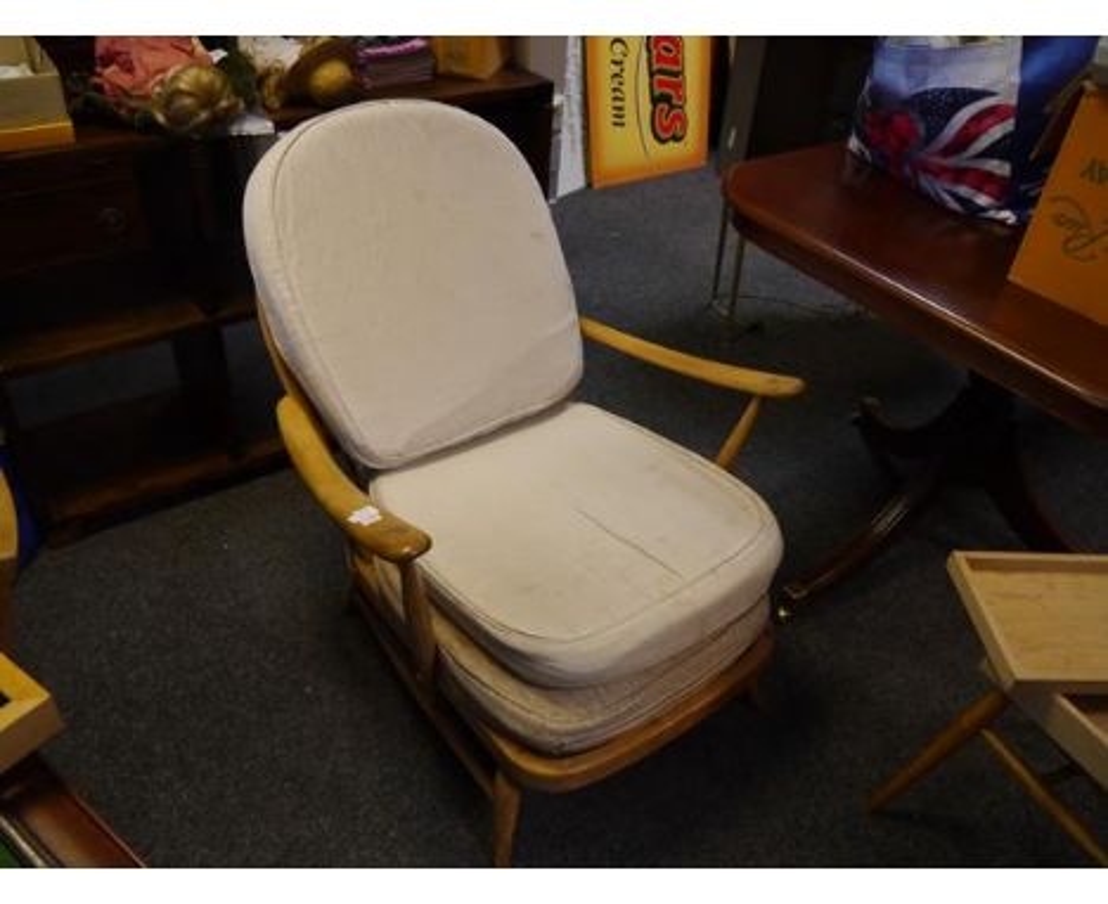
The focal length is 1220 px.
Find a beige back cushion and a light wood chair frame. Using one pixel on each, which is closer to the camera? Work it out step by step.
Beige back cushion: pixel (410, 278), depth: about 164.9 cm
Light wood chair frame: pixel (420, 635), depth: about 148.6 cm
Depths: 148.6 < 164.9
Answer: light wood chair frame
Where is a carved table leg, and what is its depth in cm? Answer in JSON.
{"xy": [936, 465], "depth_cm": 207.3}
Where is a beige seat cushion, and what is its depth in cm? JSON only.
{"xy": [583, 547], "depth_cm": 153.1}
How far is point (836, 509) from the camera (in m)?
2.209
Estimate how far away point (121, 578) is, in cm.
198.1
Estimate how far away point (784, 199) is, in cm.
179.8
